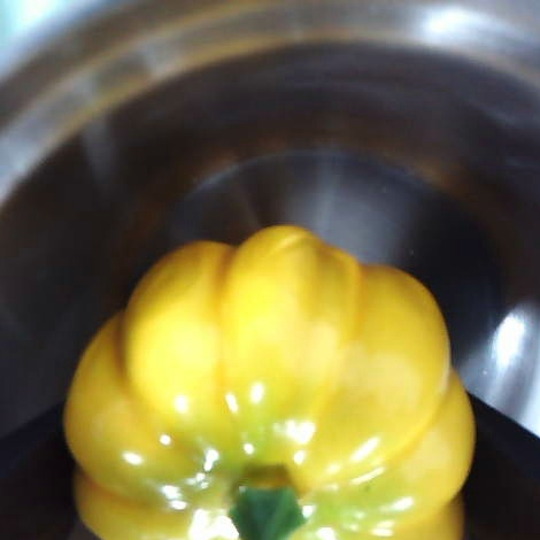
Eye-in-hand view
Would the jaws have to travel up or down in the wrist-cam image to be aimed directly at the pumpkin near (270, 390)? up
